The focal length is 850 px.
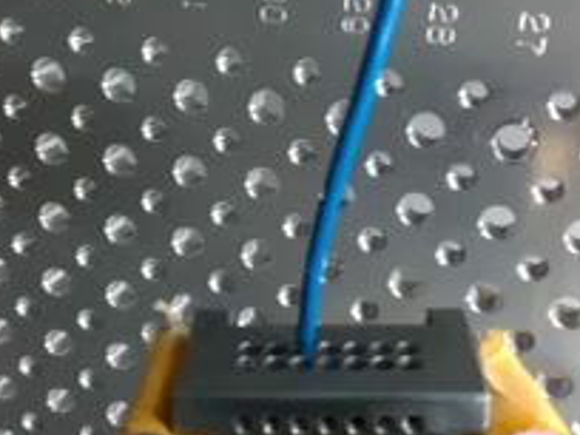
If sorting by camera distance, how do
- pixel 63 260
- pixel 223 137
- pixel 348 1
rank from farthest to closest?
pixel 63 260, pixel 223 137, pixel 348 1

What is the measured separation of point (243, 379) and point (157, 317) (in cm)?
13.7

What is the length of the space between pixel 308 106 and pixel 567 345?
0.087m

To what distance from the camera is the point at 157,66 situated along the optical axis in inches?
8.56

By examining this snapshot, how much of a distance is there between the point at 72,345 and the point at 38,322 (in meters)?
0.012

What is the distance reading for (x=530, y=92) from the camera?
0.632ft

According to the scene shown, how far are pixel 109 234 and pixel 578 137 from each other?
0.413 ft

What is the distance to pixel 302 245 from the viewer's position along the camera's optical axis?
0.727 ft

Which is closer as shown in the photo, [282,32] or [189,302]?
[282,32]

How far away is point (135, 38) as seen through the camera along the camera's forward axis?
0.711 ft

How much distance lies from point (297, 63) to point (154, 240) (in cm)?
6.4

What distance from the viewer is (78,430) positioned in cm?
26.5

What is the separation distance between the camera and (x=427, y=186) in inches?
8.14

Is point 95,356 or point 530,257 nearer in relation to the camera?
point 530,257

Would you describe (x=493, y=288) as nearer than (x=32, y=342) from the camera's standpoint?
Yes

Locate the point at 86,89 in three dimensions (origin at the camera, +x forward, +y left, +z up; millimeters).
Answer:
(226, 53, 33)

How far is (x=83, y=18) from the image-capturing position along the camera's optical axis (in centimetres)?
21.9

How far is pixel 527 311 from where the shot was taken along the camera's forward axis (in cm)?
20.9

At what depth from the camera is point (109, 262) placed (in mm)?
241

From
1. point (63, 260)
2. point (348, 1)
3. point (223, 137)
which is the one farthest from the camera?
point (63, 260)

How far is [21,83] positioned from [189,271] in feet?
0.218

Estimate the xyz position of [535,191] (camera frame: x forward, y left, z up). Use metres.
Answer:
(0.200, -0.058, 0.006)

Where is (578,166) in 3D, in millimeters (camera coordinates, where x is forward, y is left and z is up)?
(195, -66, 12)
